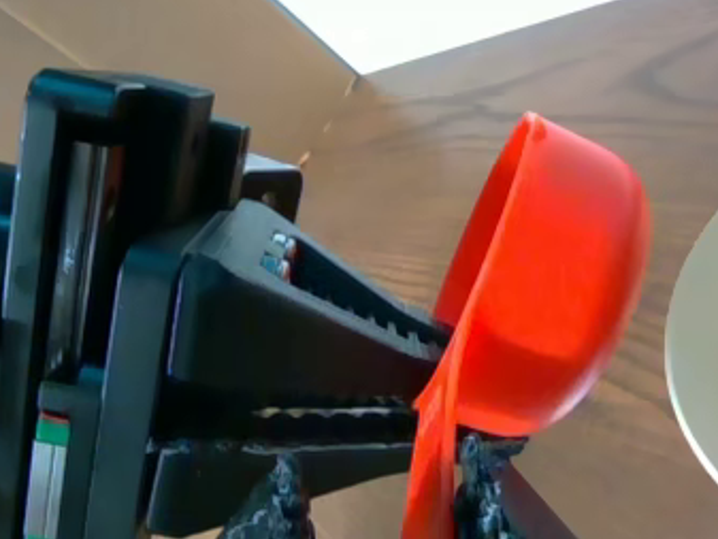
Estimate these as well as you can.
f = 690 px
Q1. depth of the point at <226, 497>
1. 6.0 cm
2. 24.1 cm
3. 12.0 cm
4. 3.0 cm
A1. 3. 12.0 cm

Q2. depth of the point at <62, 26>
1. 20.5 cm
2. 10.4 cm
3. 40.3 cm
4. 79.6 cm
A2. 4. 79.6 cm

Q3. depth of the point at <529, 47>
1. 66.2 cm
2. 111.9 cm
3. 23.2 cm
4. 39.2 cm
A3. 1. 66.2 cm

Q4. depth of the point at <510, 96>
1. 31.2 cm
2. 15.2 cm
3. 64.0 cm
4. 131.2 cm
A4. 3. 64.0 cm

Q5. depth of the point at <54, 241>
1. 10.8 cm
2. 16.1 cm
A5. 1. 10.8 cm

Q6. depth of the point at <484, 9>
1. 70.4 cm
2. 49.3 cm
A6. 1. 70.4 cm

